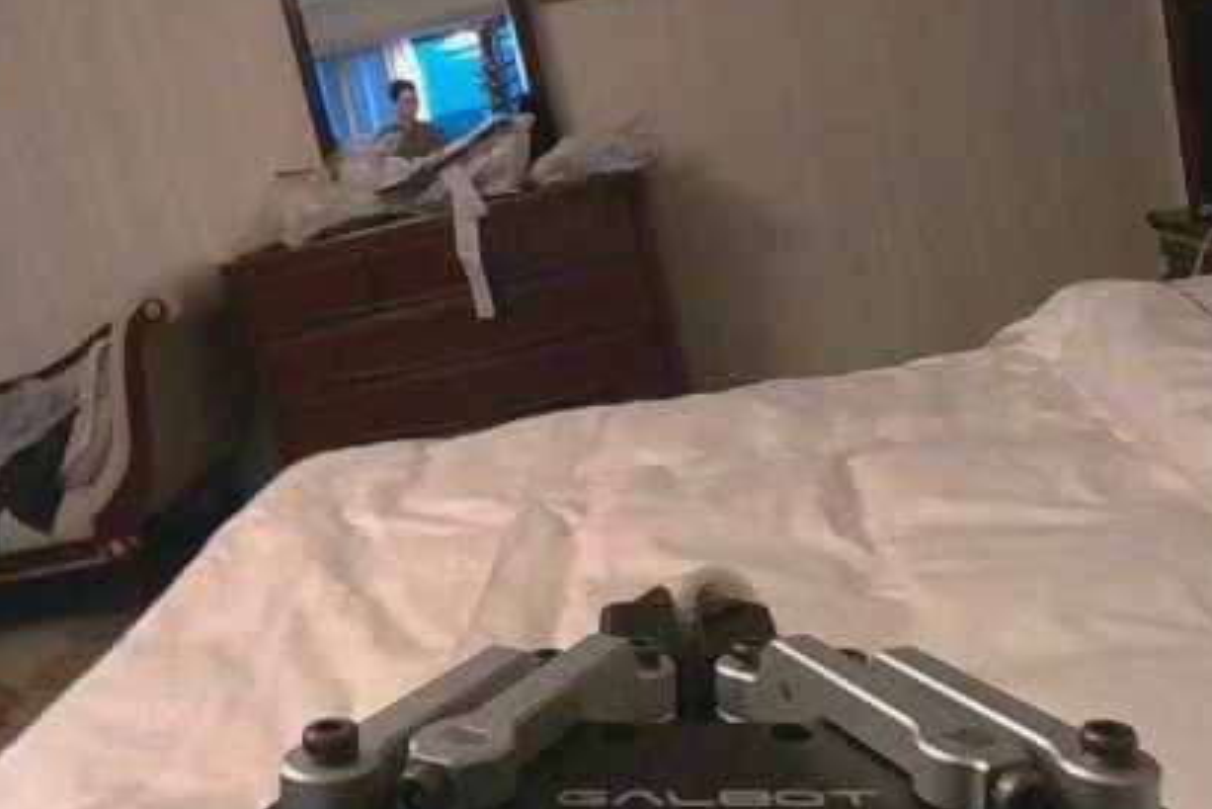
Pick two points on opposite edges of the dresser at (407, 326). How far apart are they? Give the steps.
True span ~ 117.0 cm
Edges: (246, 356), (663, 279)
Apparent span = sqrt((663 - 246)**2 + (356 - 279)**2) = 424 px
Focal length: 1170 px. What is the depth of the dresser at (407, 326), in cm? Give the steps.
Depth = focal length * true span / apparent span = 1170 * 117.0 / 424 = 322.9 cm
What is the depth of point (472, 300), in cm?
312.9
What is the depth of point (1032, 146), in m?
3.506
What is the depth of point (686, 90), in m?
3.510
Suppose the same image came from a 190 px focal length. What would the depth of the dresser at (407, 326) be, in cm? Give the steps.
Depth = focal length * true span / apparent span = 190 * 117.0 / 424 = 52.4 cm
